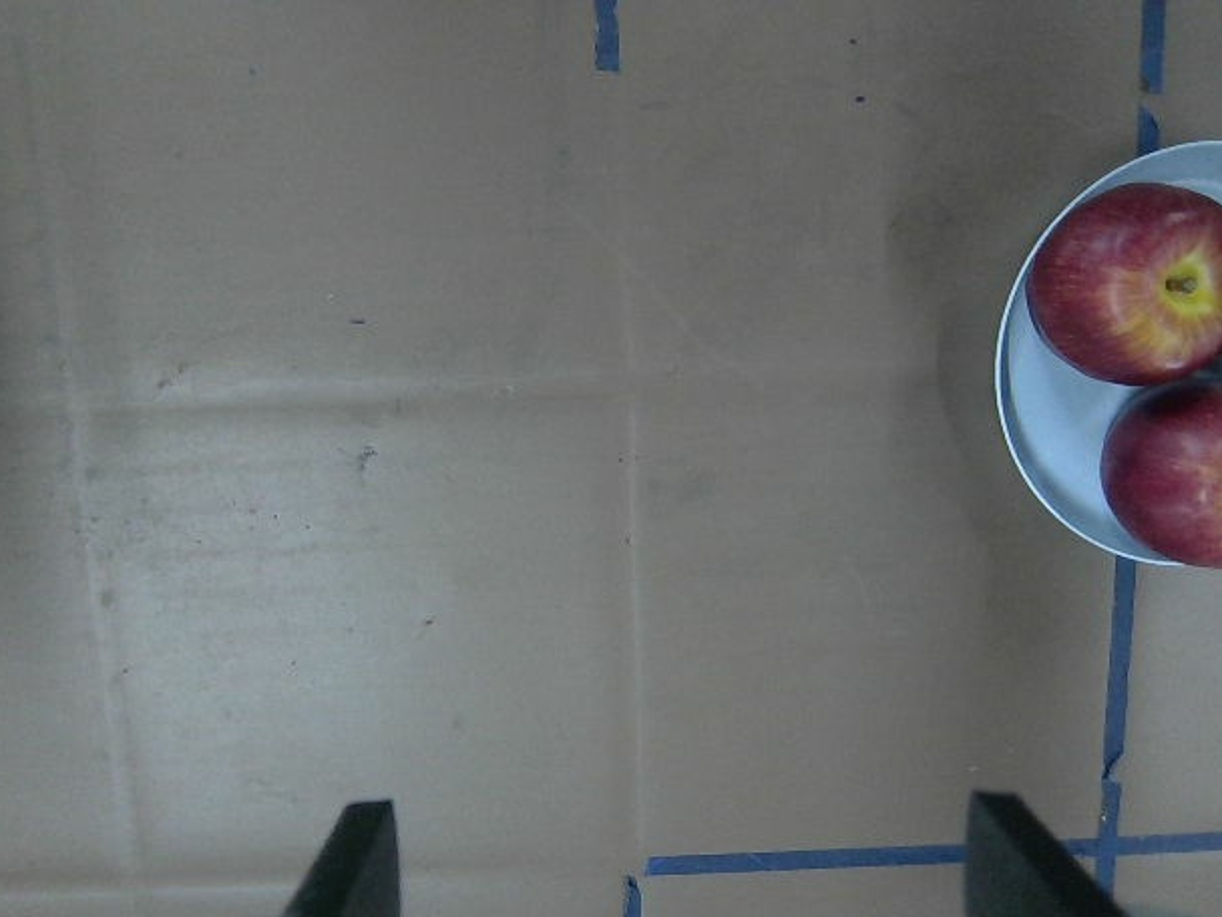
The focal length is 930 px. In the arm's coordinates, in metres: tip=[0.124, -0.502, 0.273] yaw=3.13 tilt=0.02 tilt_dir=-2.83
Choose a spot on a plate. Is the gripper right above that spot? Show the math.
Plate: pixel (1056, 411)
Spot straight below the gripper: (625, 552)
Gap right in the picture ≈ 0.194 m
Gap up in the picture ≈ 0.061 m
Picture right, in the arm's axes = (cos(yaw), sin(yaw)) = (cos(3.13), sin(3.13)) = (-1.000, 0.012)
Picture up, in the arm's axes = (-sin(yaw), cos(yaw)) = (-0.012, -1.000)
Move = gap right · picture right + gap up · picture up = 0.194 · (-1.000, 0.012) + 0.061 · (-0.012, -1.000) = (-0.195, -0.059) m
New position = tip + move = (0.124, -0.502) + (-0.195, -0.059) = (-0.071, -0.561) m
Distance to move = √((-0.195)² + (-0.059)²) = 0.204 m
Lined up (within 0.02 m)? 0.204 ≥ 0.02, so no
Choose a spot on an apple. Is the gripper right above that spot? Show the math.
Apple: pixel (1136, 280)
Spot straight below the gripper: (625, 552)
Gap right in the picture ≈ 0.191 m
Gap up in the picture ≈ 0.111 m
Picture right, in the arm's axes = (cos(yaw), sin(yaw)) = (cos(3.13), sin(3.13)) = (-1.000, 0.012)
Picture up, in the arm's axes = (-sin(yaw), cos(yaw)) = (-0.012, -1.000)
Move = gap right · picture right + gap up · picture up = 0.191 · (-1.000, 0.012) + 0.111 · (-0.012, -1.000) = (-0.192, -0.109) m
New position = tip + move = (0.124, -0.502) + (-0.192, -0.109) = (-0.068, -0.611) m
Distance to move = √((-0.192)² + (-0.109)²) = 0.221 m
Lined up (within 0.02 m)? 0.221 ≥ 0.02, so no
